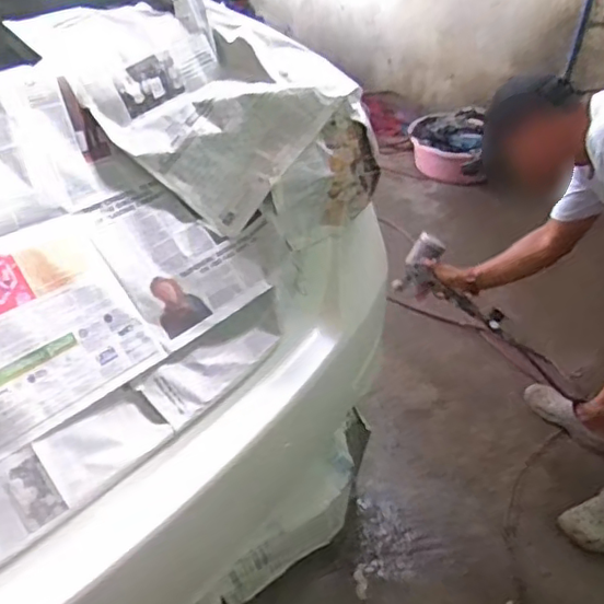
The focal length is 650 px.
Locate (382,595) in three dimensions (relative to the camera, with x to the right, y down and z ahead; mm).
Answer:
(187, 684, 1535)

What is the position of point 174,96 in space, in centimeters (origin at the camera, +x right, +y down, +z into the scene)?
(-22.7, -36.6, 116.4)

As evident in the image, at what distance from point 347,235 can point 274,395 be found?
0.336m

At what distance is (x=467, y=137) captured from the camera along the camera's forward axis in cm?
279.9

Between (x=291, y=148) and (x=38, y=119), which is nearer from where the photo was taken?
(x=38, y=119)

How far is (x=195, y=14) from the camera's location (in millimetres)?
1221

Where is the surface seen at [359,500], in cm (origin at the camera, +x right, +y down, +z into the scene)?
(14.6, 50.4, 167.2)

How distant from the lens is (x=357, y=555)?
5.174ft

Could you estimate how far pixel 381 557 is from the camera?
5.203 feet

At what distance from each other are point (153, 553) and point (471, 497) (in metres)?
0.910

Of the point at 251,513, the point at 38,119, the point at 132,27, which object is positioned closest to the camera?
the point at 38,119

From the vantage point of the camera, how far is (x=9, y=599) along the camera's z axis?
3.016ft

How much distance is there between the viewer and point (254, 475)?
1.422m

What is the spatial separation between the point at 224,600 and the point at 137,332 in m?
0.693

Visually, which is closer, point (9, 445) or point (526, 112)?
point (9, 445)

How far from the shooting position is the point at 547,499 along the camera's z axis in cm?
176.4

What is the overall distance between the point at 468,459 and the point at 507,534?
0.702ft

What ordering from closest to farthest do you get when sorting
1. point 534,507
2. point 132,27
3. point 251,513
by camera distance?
point 132,27 < point 251,513 < point 534,507

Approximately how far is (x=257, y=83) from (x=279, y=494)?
858 millimetres

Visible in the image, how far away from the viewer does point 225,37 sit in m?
1.264

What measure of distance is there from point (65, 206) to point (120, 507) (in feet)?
1.591

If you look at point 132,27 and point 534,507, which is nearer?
point 132,27

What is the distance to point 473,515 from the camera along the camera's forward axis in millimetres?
1820
